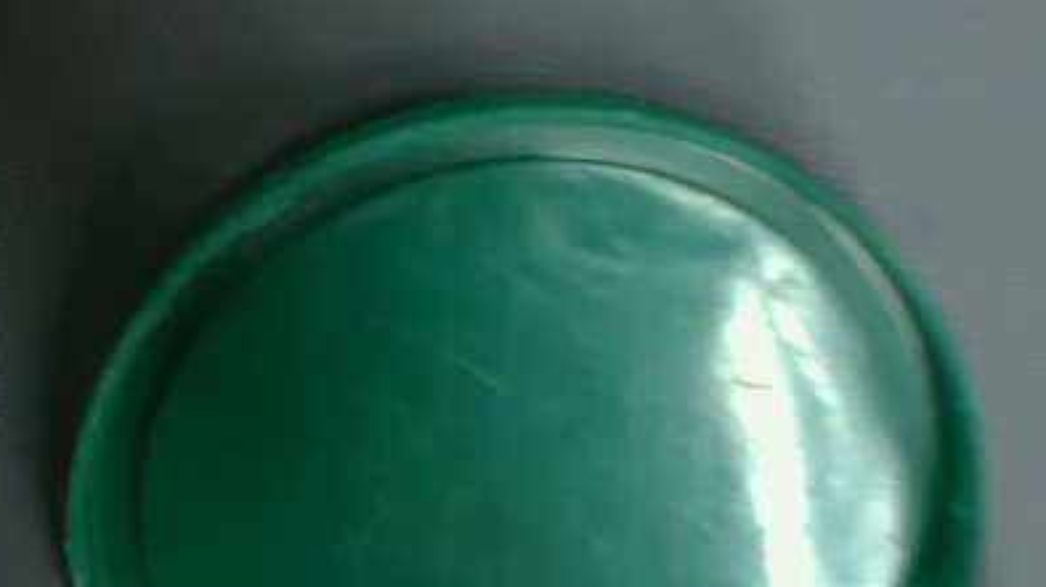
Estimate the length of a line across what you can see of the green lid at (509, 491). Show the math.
Actual size ≈ 8.9 cm
Opposite edges: (67, 491), (978, 491)
Size in pixels = 978 - 67 = 911 px
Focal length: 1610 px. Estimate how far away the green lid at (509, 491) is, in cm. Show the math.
Depth = focal length · actual size / size in pixels = 1610 · 8.9 / 911 = 15.7 cm
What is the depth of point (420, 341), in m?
0.15
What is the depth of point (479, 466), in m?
0.16
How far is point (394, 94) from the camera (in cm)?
14.4
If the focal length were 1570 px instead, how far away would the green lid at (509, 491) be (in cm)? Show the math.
Depth = focal length · actual size / size in pixels = 1570 · 8.9 / 911 = 15.3 cm
